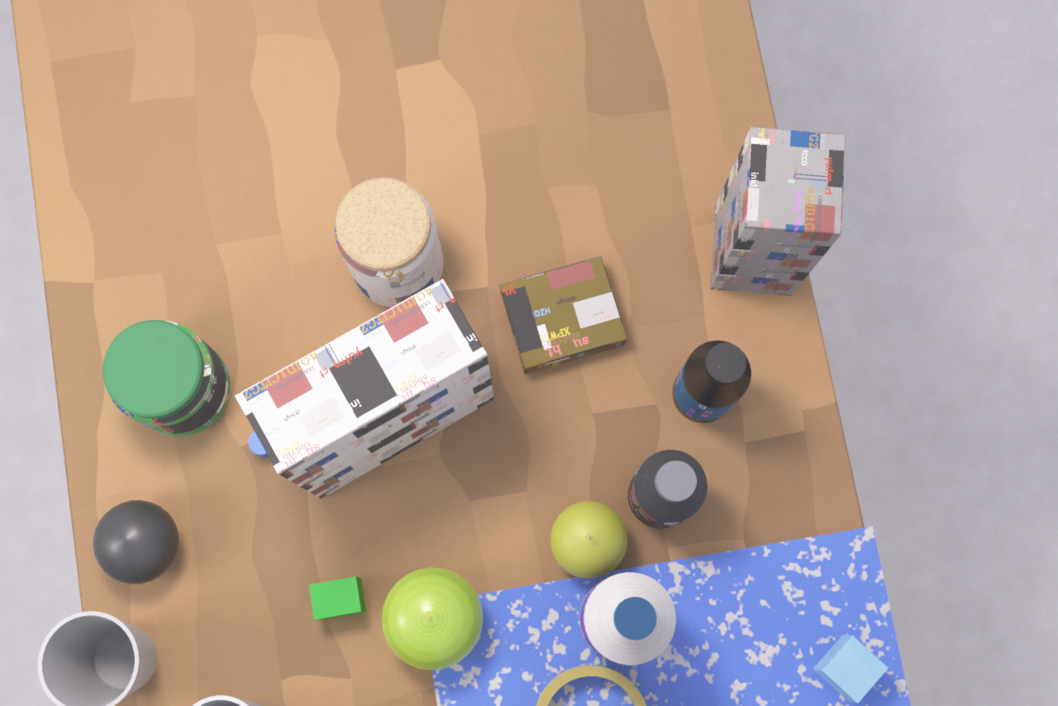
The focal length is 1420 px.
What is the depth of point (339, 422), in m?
0.979
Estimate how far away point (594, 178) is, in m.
1.229
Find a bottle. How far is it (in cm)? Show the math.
Pixel: (711, 381)
Opposite edges: (688, 358), (733, 404)
Span in the image = √((733 - 688)² + (404 - 358)²) = 64 px
Physical span ≈ 4.9 cm
Depth = focal length · physical span / span in the image = 1420 · 4.9 / 64 = 108.7 cm
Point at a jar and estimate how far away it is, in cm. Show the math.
Pixel: (166, 378)
Opposite edges: (143, 424), (190, 330)
Span in the image = √((190 - 143)² + (424 - 330)²) = 105 px
Physical span ≈ 8.2 cm
Depth = focal length · physical span / span in the image = 1420 · 8.2 / 105 = 110.9 cm
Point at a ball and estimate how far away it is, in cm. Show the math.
Pixel: (135, 541)
Opposite edges: (98, 561), (175, 522)
Span in the image = √((175 - 98)² + (561 - 522)²) = 86 px
Physical span ≈ 6.5 cm
Depth = focal length · physical span / span in the image = 1420 · 6.5 / 86 = 107.3 cm
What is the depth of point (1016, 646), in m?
1.986
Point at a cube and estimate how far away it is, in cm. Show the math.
Pixel: (850, 668)
Opposite edges: (830, 650), (871, 687)
Span in the image = √((871 - 830)² + (687 - 650)²) = 55 px
Physical span ≈ 4.2 cm
Depth = focal length · physical span / span in the image = 1420 · 4.2 / 55 = 108.4 cm
